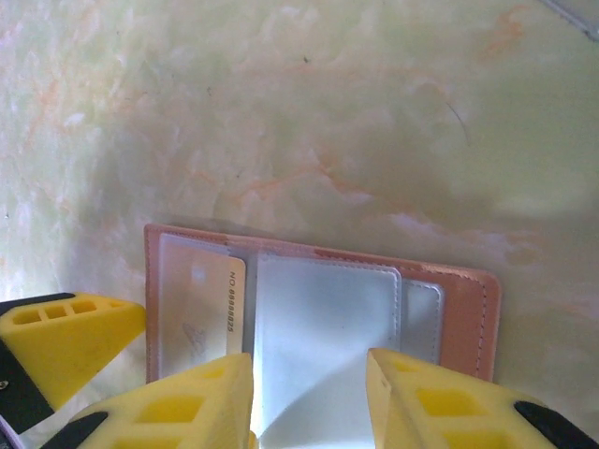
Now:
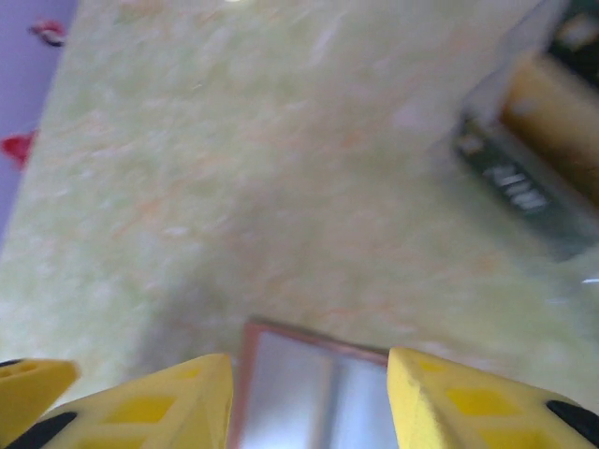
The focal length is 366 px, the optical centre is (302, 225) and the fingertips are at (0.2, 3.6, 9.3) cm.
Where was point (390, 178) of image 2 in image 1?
out of view
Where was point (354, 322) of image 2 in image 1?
[277, 199]
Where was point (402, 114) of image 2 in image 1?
out of view
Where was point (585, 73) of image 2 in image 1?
out of view
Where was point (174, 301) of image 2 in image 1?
[83, 212]
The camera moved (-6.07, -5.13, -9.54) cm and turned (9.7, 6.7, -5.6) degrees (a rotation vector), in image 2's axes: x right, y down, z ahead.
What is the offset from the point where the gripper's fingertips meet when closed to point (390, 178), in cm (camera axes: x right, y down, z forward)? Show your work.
Same point in image 1: out of view, so can't triangulate
Depth by eye ≈ 24.4 cm
Right of the camera = (x - centre x) × depth / focal length = (390 - 302) × 24.4 / 366 = 5.9 cm
Down from the camera = (y - centre y) × depth / focal length = (178 - 225) × 24.4 / 366 = -3.1 cm
Offset = (right, down, depth) - fingertips = (5.9, -3.1, 24.4) - (0.2, 3.6, 9.3) = (5.7, -6.7, 15.1) cm
Between the fingers? no
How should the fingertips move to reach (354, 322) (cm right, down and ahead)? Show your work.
Same point in image 1: (277, 199)
Lens distortion: small
With the camera's turn undone = (277, 199) rotated by (-9.7, -6.7, 5.6) degrees = (233, 257)
Shift in x = 233 - 354 = -121 px
Pixels from centre = 233 - 302 = -69 px
Depth = (focal length × move right - pixels from centre × move ahead) / shift = (366 × (-6.07) - (-69) × (-9.54)) / (-121) = (-2221.62 - 658.26) / (-121) = -2879.88 / (-121) = 23.8 cm
Right of the camera = (x - centre x) × depth / focal length = (354 - 302) × 23.8 / 366 = 3.4 cm
Down from the camera = (y - centre y) × depth / focal length = (322 - 225) × 23.8 / 366 = 6.3 cm
Offset = (right, down, depth) - fingertips = (3.4, 6.3, 23.8) - (0.2, 3.6, 9.3) = (3.2, 2.7, 14.5) cm
Between the fingers? no
